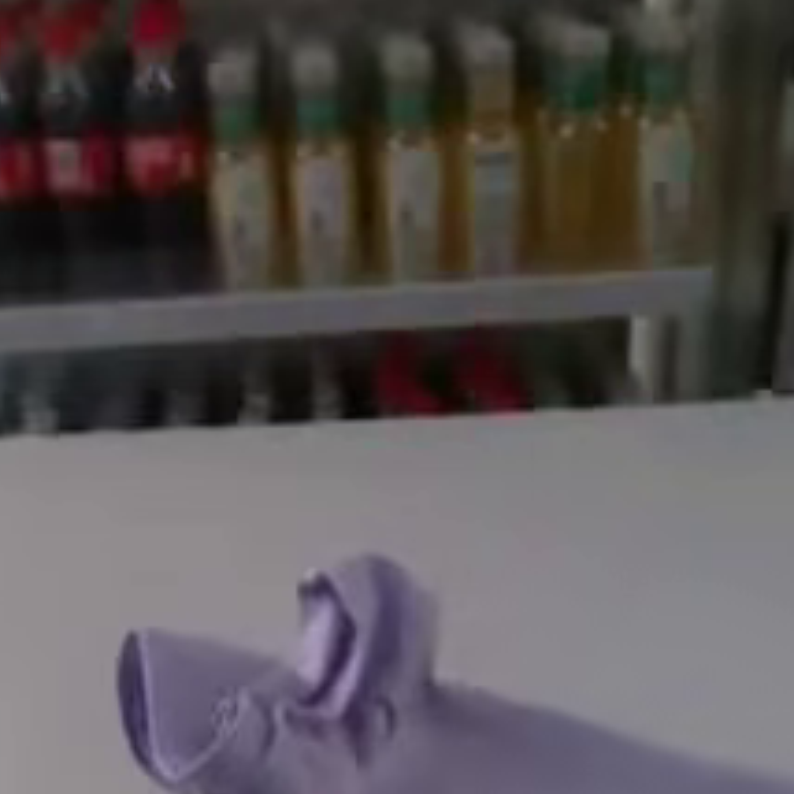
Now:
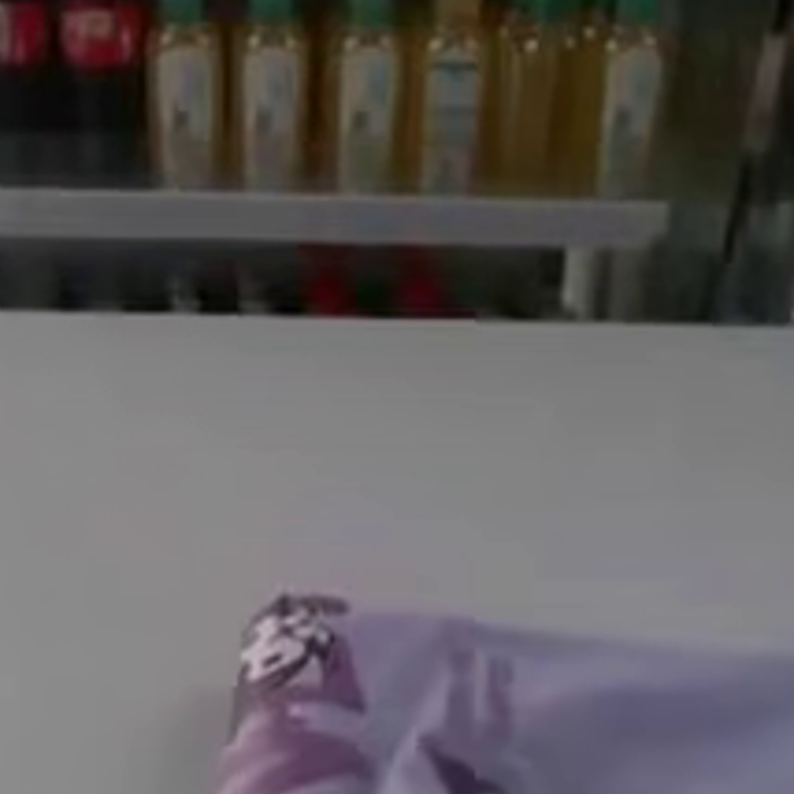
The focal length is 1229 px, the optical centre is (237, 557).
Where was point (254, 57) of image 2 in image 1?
[303, 167]
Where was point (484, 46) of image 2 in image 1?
[520, 136]
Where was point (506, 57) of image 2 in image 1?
[543, 144]
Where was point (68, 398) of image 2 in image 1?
[107, 514]
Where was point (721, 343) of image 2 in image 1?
[704, 421]
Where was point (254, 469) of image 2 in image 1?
[259, 569]
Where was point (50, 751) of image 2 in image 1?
out of view
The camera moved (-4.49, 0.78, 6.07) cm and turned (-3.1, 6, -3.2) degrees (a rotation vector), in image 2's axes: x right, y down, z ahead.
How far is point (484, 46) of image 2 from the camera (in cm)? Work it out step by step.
Match in image 1: (520, 136)
Lens distortion: small
Without the rotation = (520, 136) rotated by (3.1, -6, 3.2) degrees = (416, 82)
Parallax in x = 416 − 484 = -68 px
Pixels from centre = 416 − 237 = 179 px
Depth = (focal length × move right − pixels from centre × move ahead) / parallax = (1229 × (-4.49) − 179 × 6.07) / (-68) = (-5518.21 − 1086.53) / (-68) = -6604.74 / (-68) = 97.1 cm
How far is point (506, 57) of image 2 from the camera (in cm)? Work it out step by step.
Match in image 1: (543, 144)
Lens distortion: small
Without the rotation = (543, 144) rotated by (3.1, -6, 3.2) degrees = (438, 93)
Parallax in x = 438 − 506 = -68 px
Pixels from centre = 438 − 237 = 201 px
Depth = (focal length × move right − pixels from centre × move ahead) / parallax = (1229 × (-4.49) − 201 × 6.07) / (-68) = (-5518.21 − 1220.07) / (-68) = -6738.28 / (-68) = 99.1 cm
